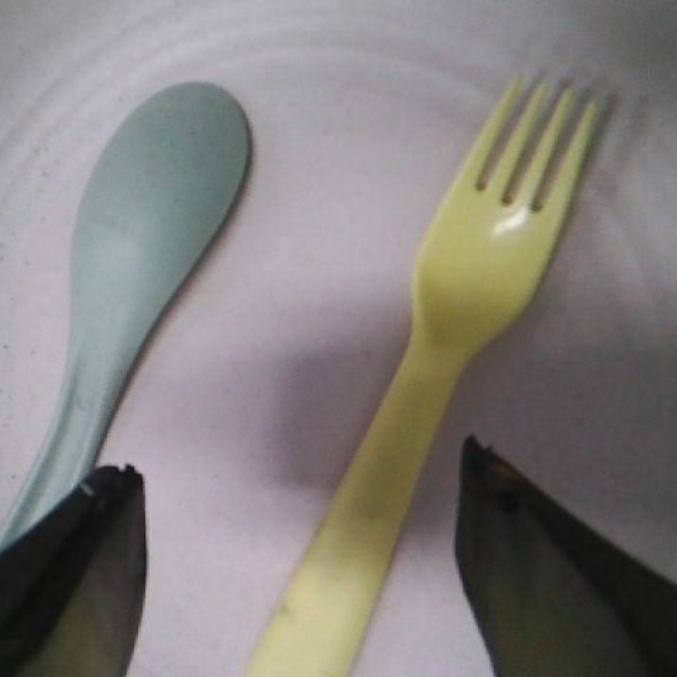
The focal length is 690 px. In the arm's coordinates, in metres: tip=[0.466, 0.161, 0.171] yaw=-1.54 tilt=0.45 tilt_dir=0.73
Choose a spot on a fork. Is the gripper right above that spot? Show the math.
Fork: at (457, 325)
Spot straight below the gripper: (357, 456)
Error right in the picture ≈ 0.023 m
Error up in the picture ≈ 0.030 m
Picture right, in the arm's axes = (cos(yaw), sin(yaw)) = (cos(-1.54), sin(-1.54)) = (0.031, -1.000)
Picture up, in the arm's axes = (-sin(yaw), cos(yaw)) = (1.000, 0.031)
Move = error right * picture right + error up * picture up = 0.023 * (0.031, -1.000) + 0.030 * (1.000, 0.031) = (0.031, -0.022) m
Target = tip + move = (0.466, 0.161) + (0.031, -0.022) = (0.497, 0.139) m
Length of the move = sqrt(0.031^2 + (-0.022)^2) = 0.038 m
Lined up (within 0.02 m)? 0.038 >= 0.02, so no
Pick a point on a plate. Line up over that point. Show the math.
Plate: at (302, 157)
Spot straight below the gripper: (357, 456)
Error right in the picture ≈ -0.012 m
Error up in the picture ≈ 0.070 m
Picture right, in the arm's axes = (cos(yaw), sin(yaw)) = (cos(-1.54), sin(-1.54)) = (0.031, -1.000)
Picture up, in the arm's axes = (-sin(yaw), cos(yaw)) = (1.000, 0.031)
Move = error right * picture right + error up * picture up = -0.012 * (0.031, -1.000) + 0.070 * (1.000, 0.031) = (0.070, 0.014) m
Target = tip + move = (0.466, 0.161) + (0.070, 0.014) = (0.536, 0.175) m
Length of the move = sqrt(0.070^2 + 0.014^2) = 0.071 m
Lined up already (within 0.02 m)? 0.071 >= 0.02, so no
